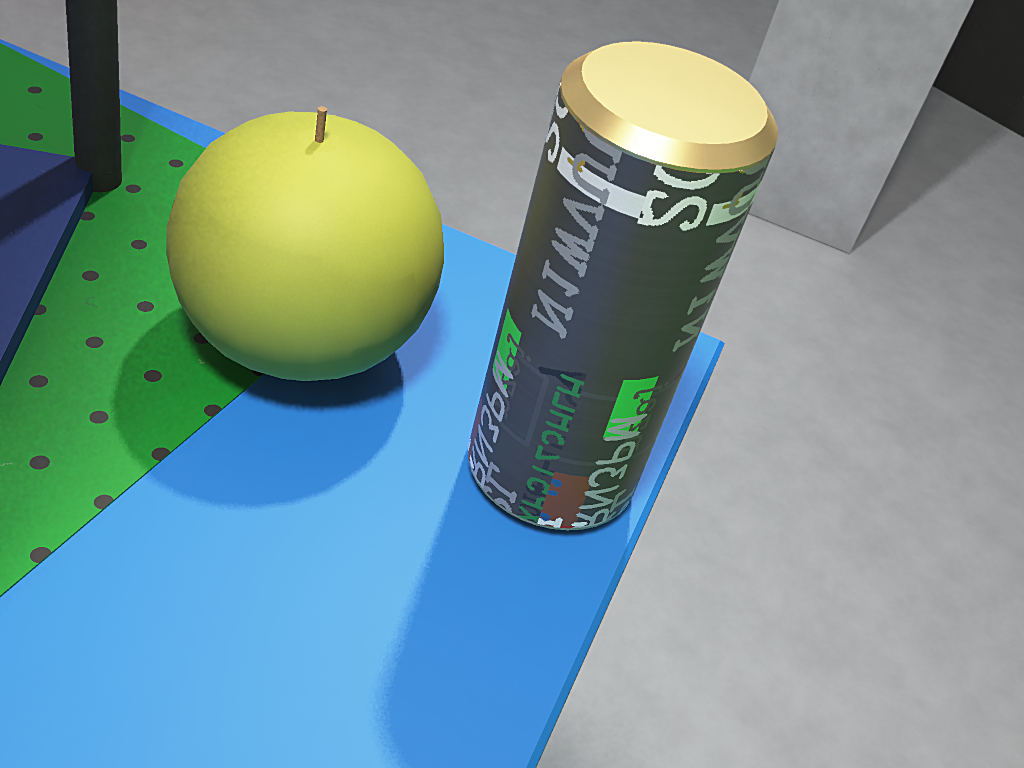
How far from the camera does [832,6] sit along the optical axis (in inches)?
75.03

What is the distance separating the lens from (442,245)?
0.358 metres

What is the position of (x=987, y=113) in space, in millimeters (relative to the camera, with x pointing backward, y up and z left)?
(-2681, 612, -1075)

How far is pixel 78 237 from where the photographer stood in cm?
40.2

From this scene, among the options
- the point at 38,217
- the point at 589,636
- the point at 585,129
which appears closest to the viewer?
the point at 585,129

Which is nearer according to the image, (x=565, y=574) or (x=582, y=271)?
(x=582, y=271)

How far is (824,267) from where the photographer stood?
210.6 cm

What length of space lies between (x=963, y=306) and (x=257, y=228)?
198.7 cm

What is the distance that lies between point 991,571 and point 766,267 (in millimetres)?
668

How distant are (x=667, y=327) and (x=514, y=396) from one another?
49 millimetres

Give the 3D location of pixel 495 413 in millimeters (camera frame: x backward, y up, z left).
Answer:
(-333, -8, 5)

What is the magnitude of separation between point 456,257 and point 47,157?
148mm

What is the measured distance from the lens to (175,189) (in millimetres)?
431

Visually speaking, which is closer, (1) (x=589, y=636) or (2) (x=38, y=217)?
(1) (x=589, y=636)

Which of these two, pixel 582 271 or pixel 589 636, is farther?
pixel 589 636

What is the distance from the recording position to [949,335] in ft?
6.662

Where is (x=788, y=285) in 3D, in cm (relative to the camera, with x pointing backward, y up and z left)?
(-204.3, 17.0, -47.6)

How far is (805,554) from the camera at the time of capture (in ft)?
5.224

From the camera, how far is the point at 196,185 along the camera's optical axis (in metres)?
0.333

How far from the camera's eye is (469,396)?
15.15 inches

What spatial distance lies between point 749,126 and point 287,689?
0.176 meters

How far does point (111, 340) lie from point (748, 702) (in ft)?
3.852

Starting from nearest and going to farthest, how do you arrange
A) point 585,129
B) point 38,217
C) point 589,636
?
point 585,129, point 589,636, point 38,217
